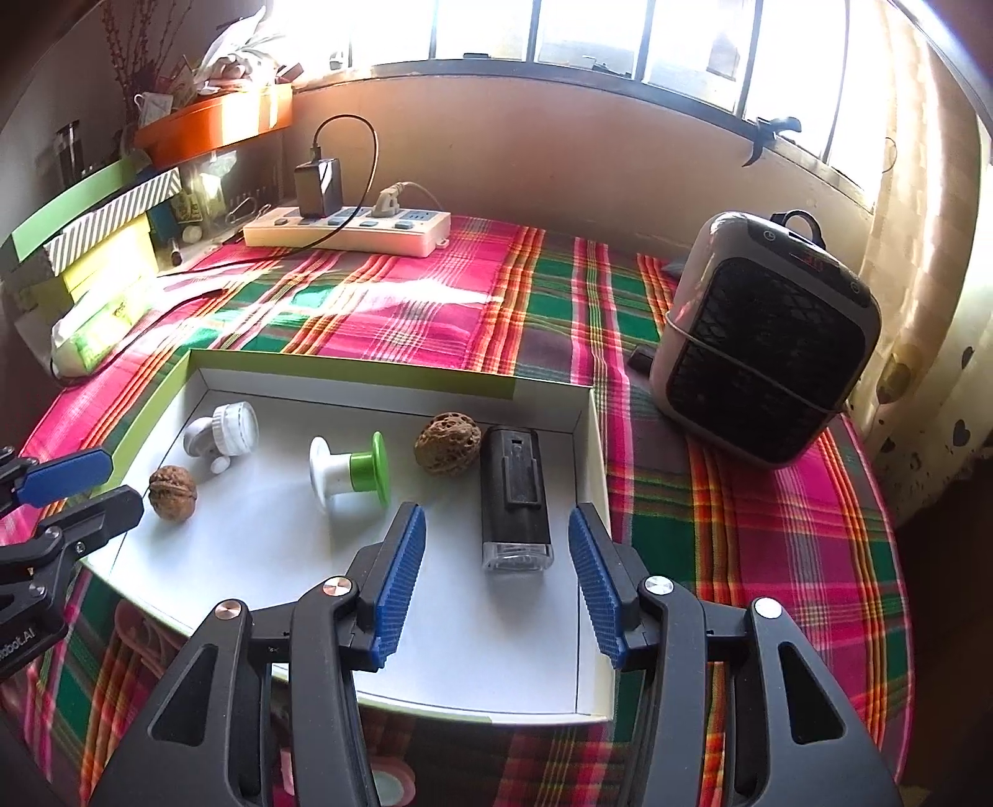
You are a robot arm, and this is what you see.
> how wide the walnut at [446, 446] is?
31 millimeters
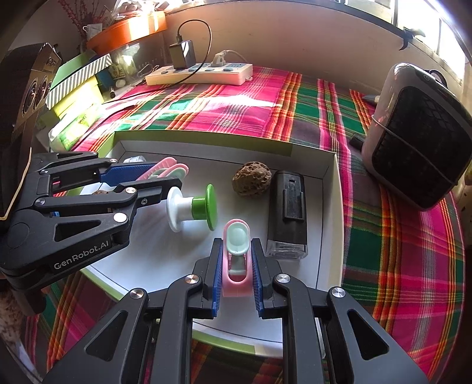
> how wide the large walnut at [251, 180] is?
31 millimeters
